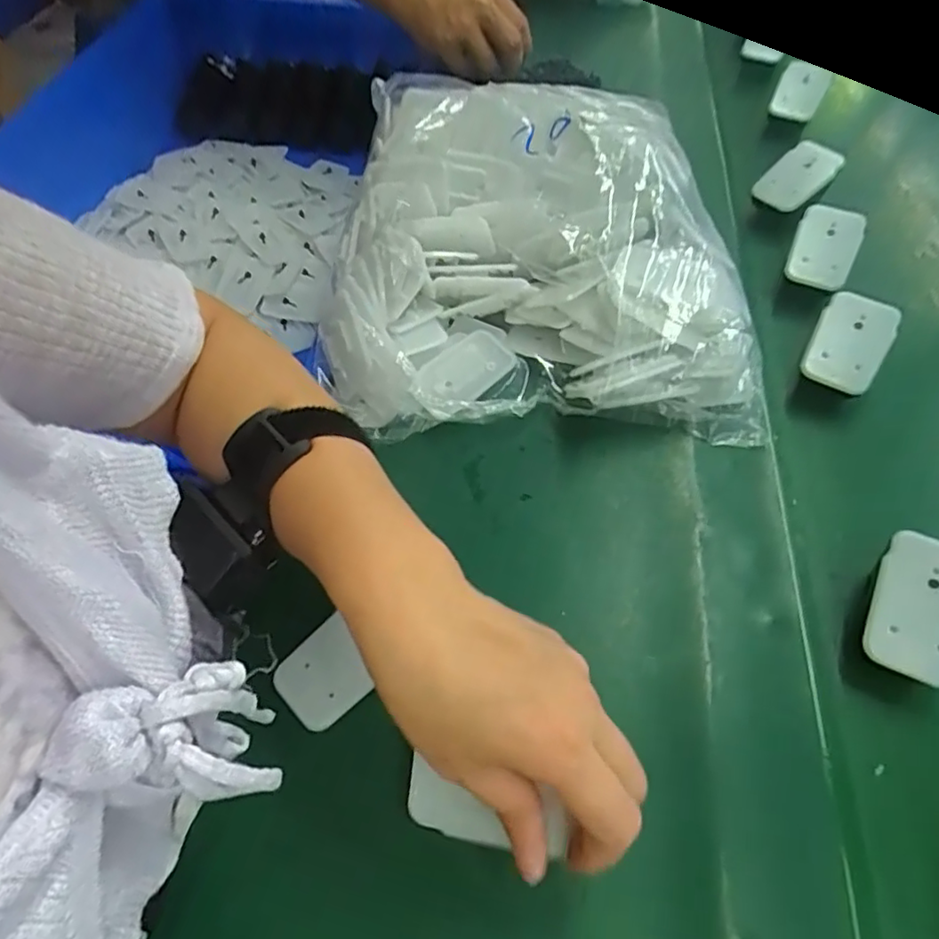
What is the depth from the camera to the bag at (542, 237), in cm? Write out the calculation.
Opposite edges: (320, 323), (752, 321)
Actual size across the line of sight ≈ 31.1 cm
Size in the image = √((752 − 320)² + (323 − 321)²) = 432 px
Focal length ≈ 610 px
Depth = focal length × actual size ÷ size in the image = 610 × 31.1 ÷ 432 = 43.9 cm
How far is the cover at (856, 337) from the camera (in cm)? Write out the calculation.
Opposite edges: (869, 298), (830, 388)
Actual size across the line of sight ≈ 6.3 cm
Size in the image = √((869 − 830)² + (388 − 298)²) = 98 px
Depth = focal length × actual size ÷ size in the image = 610 × 6.3 ÷ 98 = 39.2 cm
